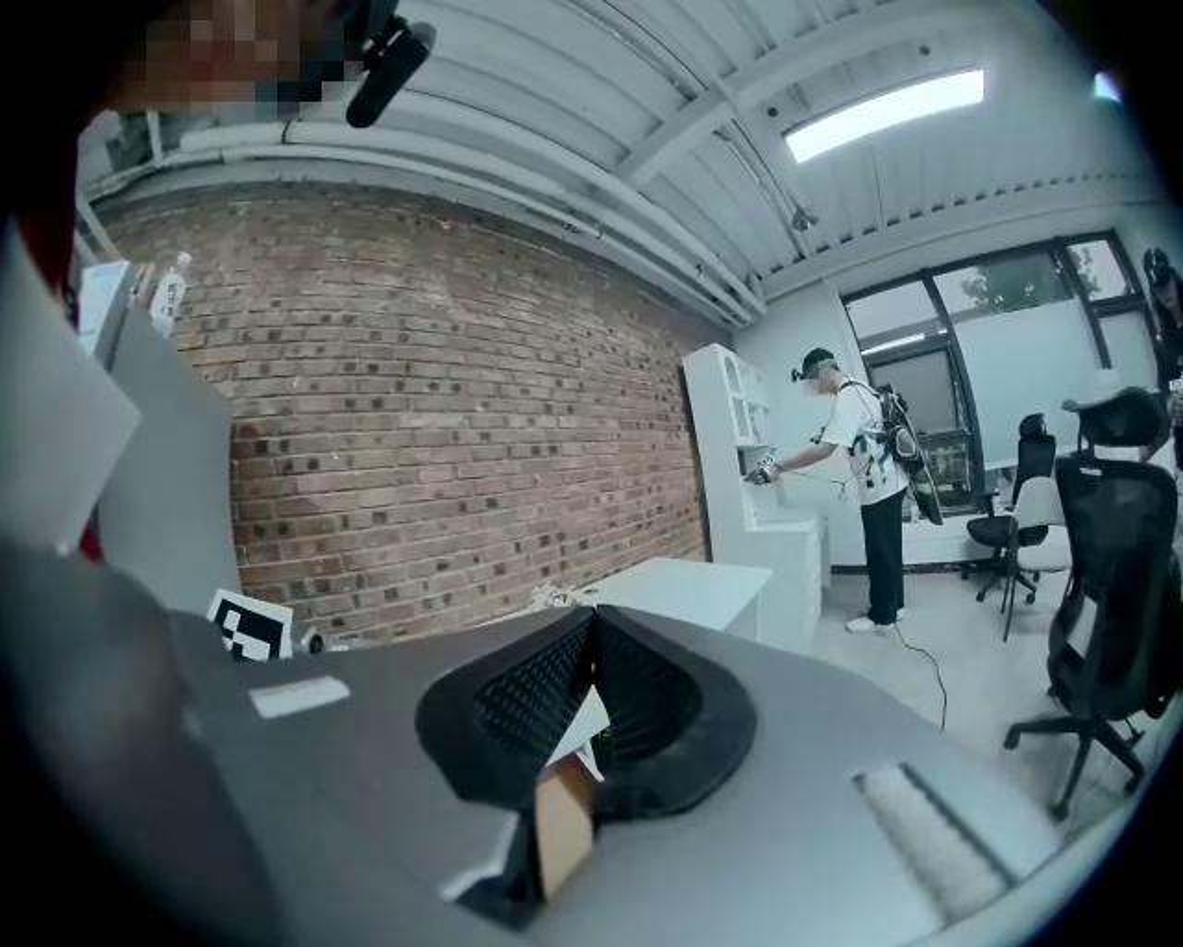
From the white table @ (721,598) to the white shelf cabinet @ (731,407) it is 112.2 centimeters.
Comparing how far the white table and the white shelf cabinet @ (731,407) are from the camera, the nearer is the white table.
